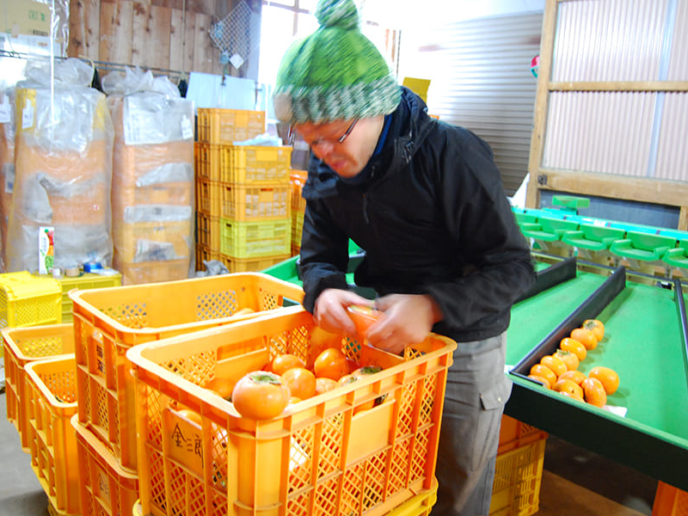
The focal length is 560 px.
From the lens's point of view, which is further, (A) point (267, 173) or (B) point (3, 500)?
(A) point (267, 173)

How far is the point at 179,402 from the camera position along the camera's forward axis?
39.2 inches

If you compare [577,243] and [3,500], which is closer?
[3,500]

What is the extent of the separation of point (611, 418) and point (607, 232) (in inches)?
90.7

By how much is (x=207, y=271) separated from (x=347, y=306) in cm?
474

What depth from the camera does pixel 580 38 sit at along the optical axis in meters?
5.91

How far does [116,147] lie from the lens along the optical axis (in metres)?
4.85

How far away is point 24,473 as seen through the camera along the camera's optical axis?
8.86ft

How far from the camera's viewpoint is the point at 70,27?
6.10 metres

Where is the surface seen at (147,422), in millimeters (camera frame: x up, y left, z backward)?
(-330, 393, -1123)

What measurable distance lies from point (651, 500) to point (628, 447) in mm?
1544

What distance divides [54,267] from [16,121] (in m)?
1.16

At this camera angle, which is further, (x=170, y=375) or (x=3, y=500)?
(x=3, y=500)

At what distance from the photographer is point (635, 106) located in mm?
5567

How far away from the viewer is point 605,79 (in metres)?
5.76

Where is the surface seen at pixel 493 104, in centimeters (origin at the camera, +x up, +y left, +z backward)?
(232, -226, -840)

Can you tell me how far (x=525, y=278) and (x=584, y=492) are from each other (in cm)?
203

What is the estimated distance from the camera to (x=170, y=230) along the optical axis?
17.1 feet

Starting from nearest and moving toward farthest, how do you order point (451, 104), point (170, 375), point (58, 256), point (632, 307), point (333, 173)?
point (170, 375) < point (333, 173) < point (632, 307) < point (58, 256) < point (451, 104)

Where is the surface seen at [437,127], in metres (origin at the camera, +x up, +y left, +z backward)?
(0.29, -0.21, -1.22)

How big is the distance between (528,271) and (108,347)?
1013 millimetres

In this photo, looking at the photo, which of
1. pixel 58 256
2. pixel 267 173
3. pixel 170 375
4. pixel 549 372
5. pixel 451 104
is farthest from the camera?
pixel 451 104

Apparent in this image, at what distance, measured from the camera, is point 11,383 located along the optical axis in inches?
99.3
